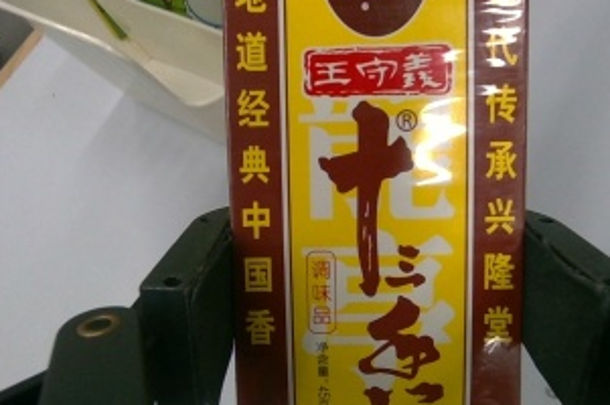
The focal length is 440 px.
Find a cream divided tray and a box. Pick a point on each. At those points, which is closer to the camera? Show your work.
Cream divided tray: at (163, 65), depth: about 28.8 cm
Box: at (375, 55), depth: about 7.5 cm
Depths: 7.5 < 28.8
Closer: box
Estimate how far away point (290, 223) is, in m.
0.08
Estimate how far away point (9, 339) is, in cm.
24.8
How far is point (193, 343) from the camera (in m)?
0.06
